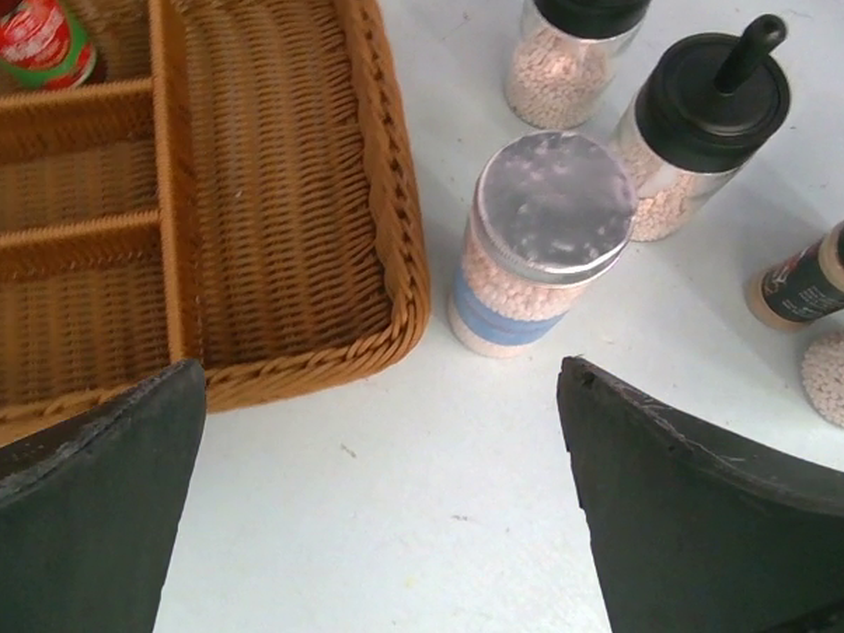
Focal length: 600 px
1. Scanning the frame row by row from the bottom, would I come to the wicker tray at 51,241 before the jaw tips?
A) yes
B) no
B
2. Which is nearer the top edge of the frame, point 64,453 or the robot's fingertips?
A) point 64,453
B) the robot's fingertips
B
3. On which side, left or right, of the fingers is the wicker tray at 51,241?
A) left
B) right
A
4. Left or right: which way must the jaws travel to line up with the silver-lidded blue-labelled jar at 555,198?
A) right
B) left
A
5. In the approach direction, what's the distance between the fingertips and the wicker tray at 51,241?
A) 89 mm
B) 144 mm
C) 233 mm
B
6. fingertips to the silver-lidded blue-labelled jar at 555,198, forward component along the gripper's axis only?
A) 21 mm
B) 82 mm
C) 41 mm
B
